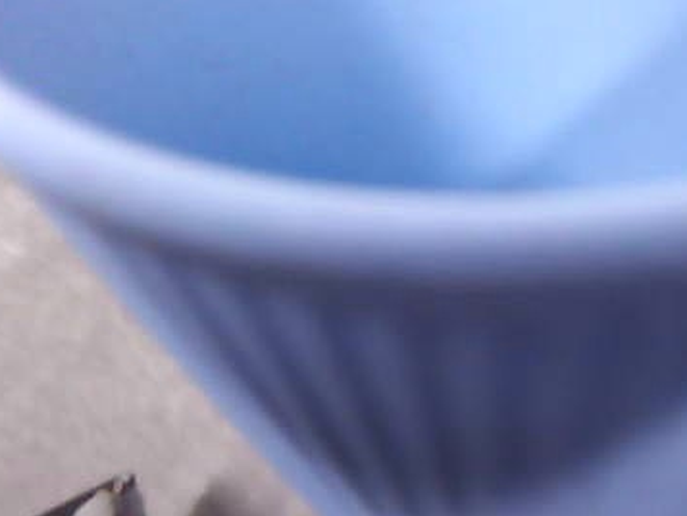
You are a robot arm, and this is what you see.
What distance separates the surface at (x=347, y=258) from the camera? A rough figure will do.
4 centimetres

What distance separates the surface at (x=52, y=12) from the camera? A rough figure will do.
8 centimetres

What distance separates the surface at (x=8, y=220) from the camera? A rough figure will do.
20 centimetres

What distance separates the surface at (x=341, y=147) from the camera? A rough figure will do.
13 centimetres

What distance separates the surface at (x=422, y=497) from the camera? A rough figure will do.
7 centimetres

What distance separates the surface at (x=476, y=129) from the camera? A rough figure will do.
13 centimetres

